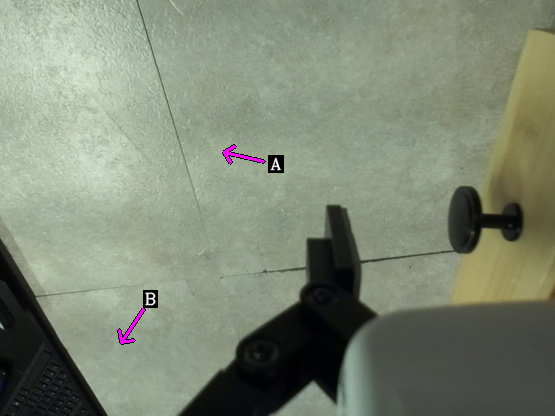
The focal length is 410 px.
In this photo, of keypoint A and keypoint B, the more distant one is keypoint B.
